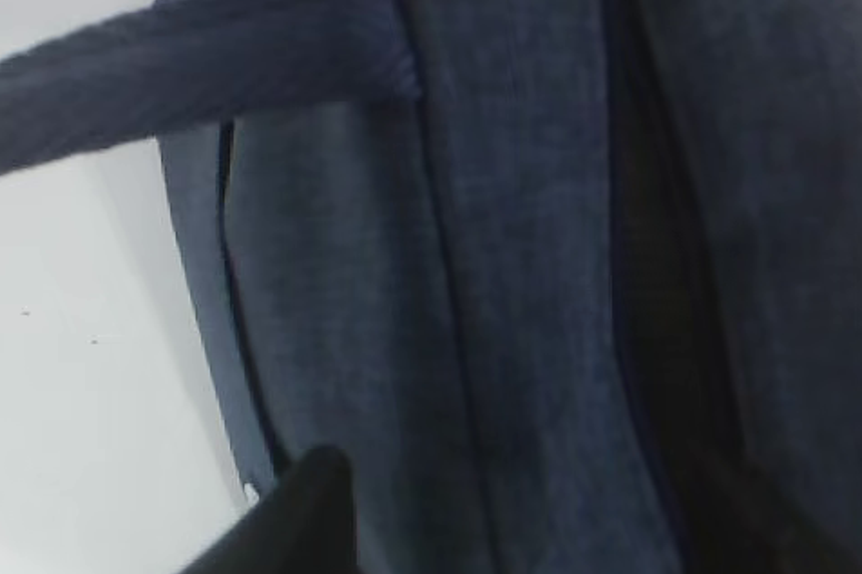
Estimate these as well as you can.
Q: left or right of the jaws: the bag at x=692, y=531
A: My answer: right.
